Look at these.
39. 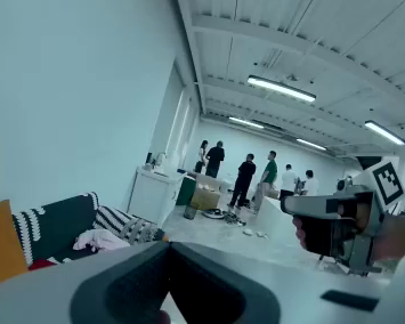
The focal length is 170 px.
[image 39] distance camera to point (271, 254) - 2.46 metres
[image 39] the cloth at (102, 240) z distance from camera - 0.91 metres
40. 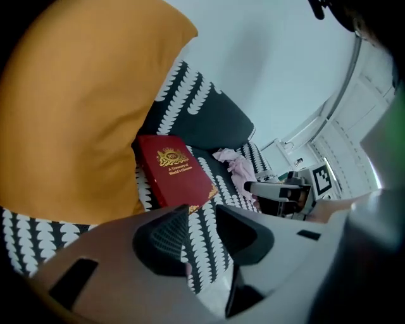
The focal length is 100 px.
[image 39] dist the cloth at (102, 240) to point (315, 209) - 1.13 metres
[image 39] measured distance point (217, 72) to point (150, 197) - 2.83 metres
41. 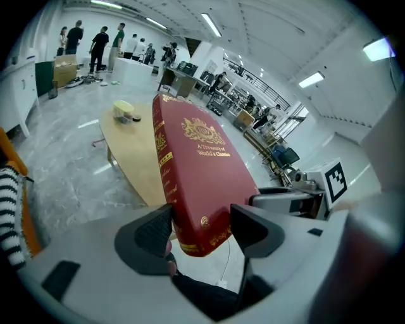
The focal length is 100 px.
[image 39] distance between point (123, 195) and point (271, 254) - 2.31 metres
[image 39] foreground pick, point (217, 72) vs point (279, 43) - point (279, 43)
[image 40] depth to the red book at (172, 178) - 0.23 metres
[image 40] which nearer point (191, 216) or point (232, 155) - point (191, 216)
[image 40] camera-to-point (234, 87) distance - 0.39 metres
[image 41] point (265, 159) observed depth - 2.87 metres
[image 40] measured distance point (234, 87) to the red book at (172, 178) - 0.49 metres
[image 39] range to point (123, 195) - 1.74 metres
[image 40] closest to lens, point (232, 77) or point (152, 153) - point (152, 153)
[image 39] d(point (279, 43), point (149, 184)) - 2.23 metres
